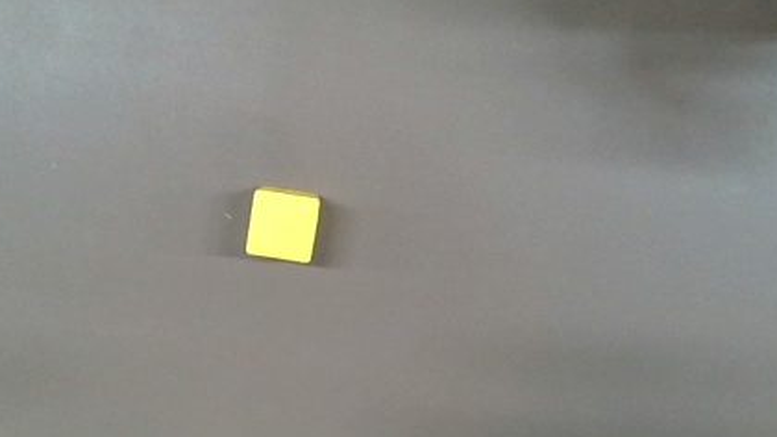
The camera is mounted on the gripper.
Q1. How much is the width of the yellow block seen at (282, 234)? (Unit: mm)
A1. That'd be about 50 mm.

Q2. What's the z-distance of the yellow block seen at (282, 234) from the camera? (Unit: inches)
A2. Approximately 21.2 in.

